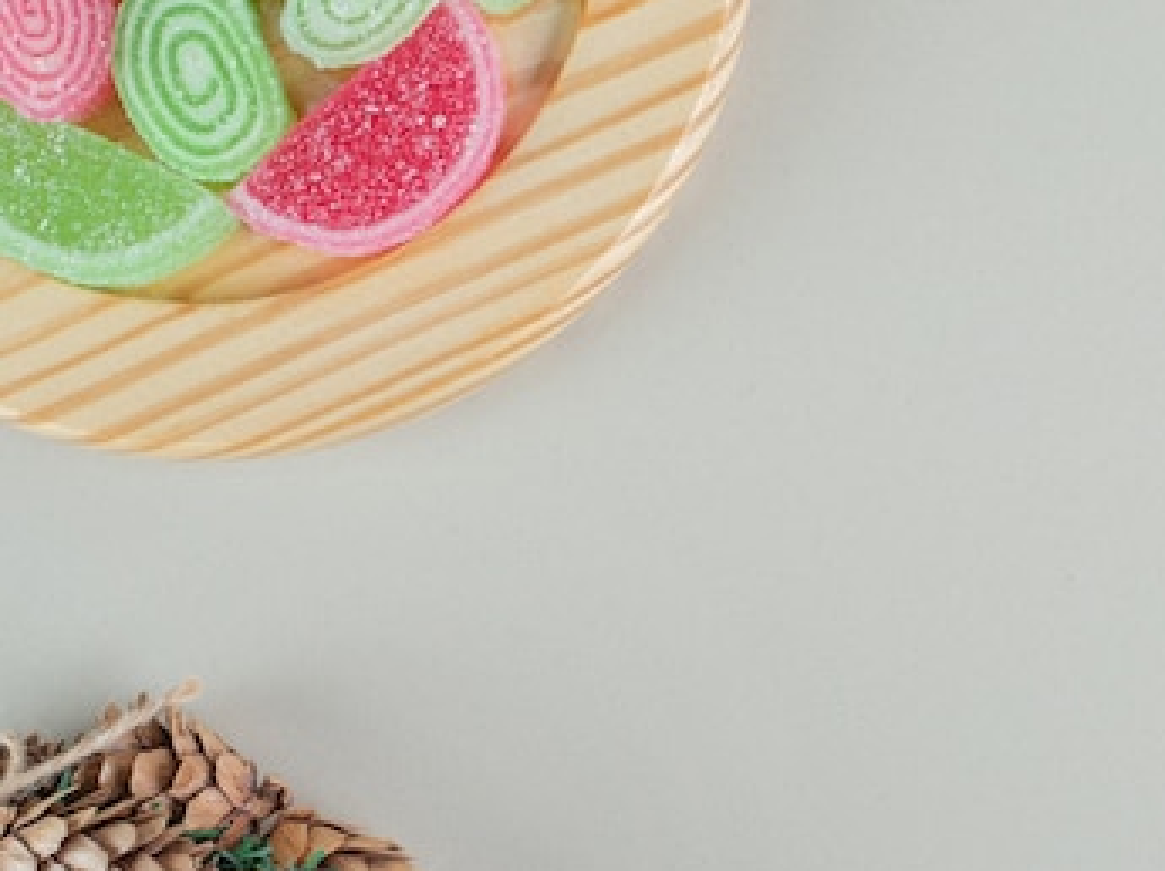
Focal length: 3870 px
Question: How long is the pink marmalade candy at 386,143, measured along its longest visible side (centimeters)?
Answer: about 4.3cm

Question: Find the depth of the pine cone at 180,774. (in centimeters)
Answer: about 58.4cm

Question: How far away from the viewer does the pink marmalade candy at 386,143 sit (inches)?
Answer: about 22.3in

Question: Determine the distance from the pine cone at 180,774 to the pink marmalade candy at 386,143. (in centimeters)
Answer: about 10.1cm

